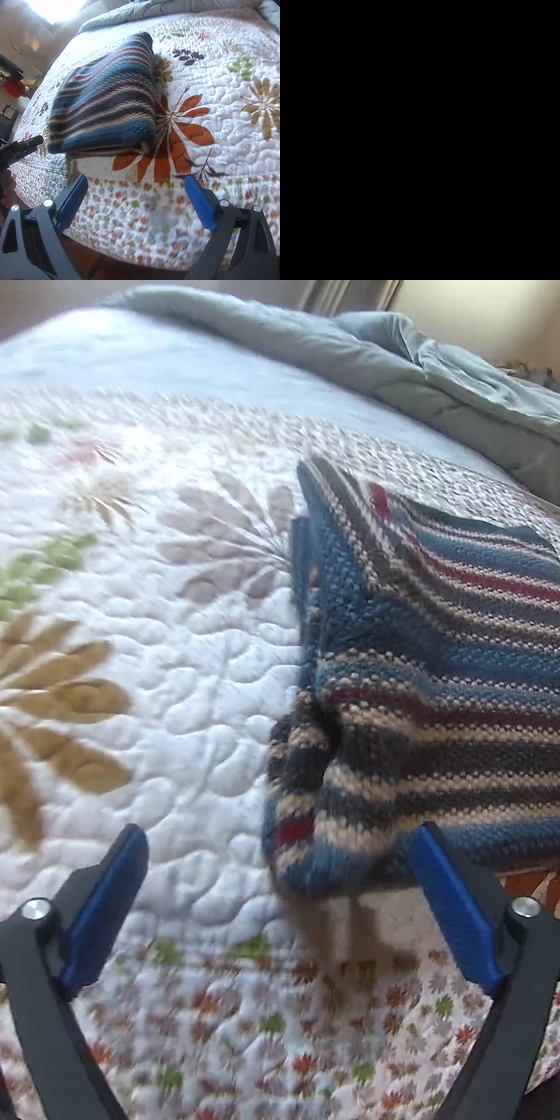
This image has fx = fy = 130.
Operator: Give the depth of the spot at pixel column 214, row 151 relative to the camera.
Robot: 166 millimeters
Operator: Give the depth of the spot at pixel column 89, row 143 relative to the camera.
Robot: 188 millimeters
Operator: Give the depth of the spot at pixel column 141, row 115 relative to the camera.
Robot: 167 millimeters
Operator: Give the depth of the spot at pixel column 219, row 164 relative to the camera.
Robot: 158 millimeters
